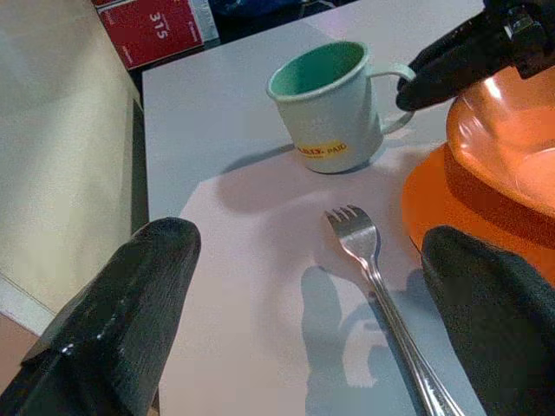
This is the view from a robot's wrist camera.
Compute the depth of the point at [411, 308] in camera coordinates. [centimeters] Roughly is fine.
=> approx. 20 cm
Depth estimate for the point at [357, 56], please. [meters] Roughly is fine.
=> approx. 0.27 m
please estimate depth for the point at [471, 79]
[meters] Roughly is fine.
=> approx. 0.22 m
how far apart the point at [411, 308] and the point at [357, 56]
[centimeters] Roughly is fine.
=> approx. 19 cm
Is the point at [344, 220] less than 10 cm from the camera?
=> nope
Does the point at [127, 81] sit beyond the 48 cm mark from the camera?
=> yep
